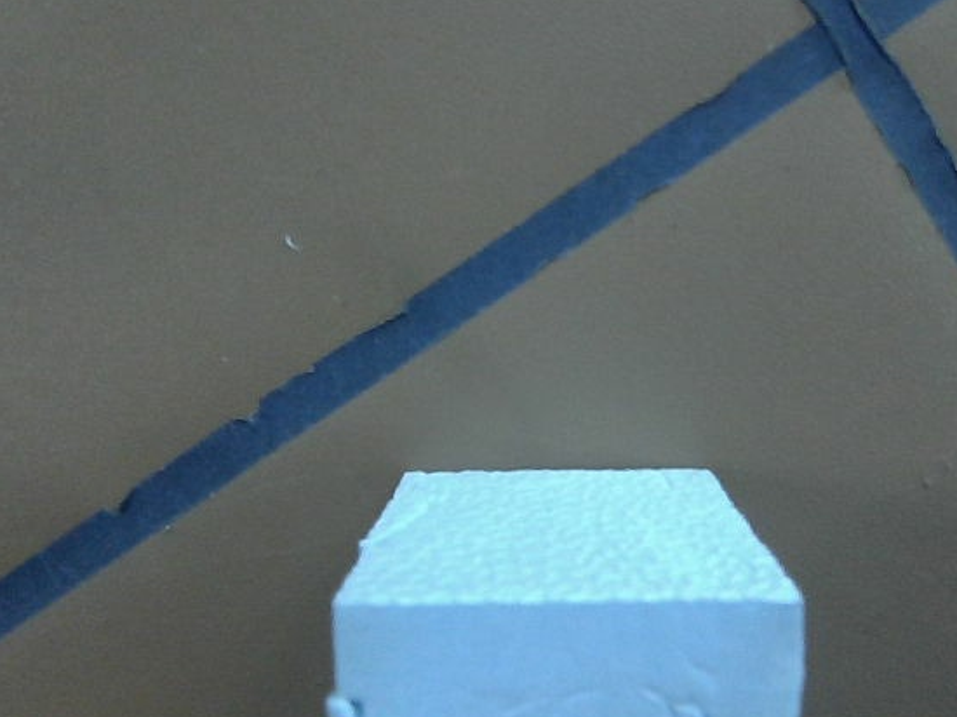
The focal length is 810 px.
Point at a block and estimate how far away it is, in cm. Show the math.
Pixel: (515, 606)
Opposite edges: (334, 605), (803, 605)
Size in pixels = 803 − 334 = 469 px
Actual size ≈ 5.8 cm
Distance = focal length × actual size ÷ size in pixels = 810 × 5.8 ÷ 469 = 10.0 cm
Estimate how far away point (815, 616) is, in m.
0.163
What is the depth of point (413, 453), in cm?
15.6
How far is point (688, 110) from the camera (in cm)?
15.0
